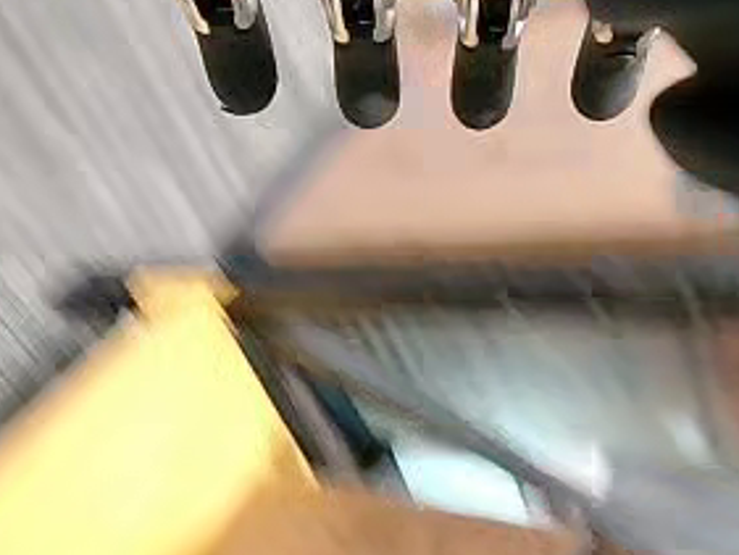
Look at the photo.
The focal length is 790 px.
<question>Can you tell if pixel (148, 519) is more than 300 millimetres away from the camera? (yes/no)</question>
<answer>yes</answer>
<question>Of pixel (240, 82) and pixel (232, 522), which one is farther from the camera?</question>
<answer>pixel (232, 522)</answer>
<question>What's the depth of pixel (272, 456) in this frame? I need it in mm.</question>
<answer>approx. 631 millimetres</answer>
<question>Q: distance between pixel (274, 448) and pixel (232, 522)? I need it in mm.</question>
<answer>approx. 62 millimetres</answer>
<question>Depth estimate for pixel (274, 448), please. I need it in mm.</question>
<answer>approx. 633 millimetres</answer>
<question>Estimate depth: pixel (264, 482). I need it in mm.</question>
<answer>approx. 623 millimetres</answer>
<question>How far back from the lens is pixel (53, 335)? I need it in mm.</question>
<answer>approx. 713 millimetres</answer>
